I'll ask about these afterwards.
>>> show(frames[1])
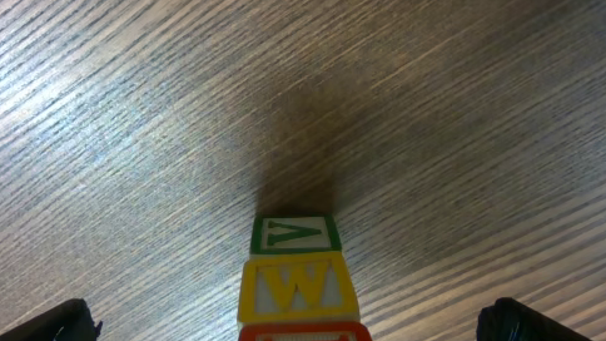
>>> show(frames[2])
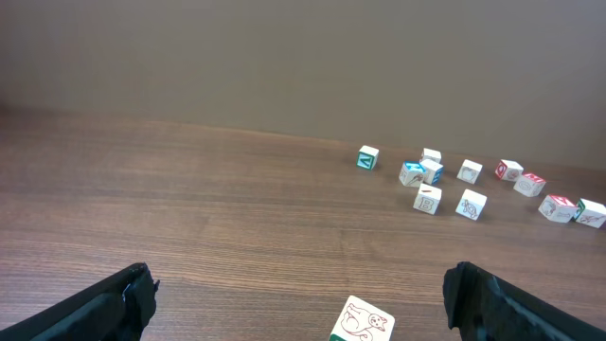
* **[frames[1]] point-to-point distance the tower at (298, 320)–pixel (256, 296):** 0.6 inches.
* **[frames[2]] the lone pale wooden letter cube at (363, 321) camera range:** 7.0 inches.
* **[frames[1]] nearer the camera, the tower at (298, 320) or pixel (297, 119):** The tower at (298, 320).
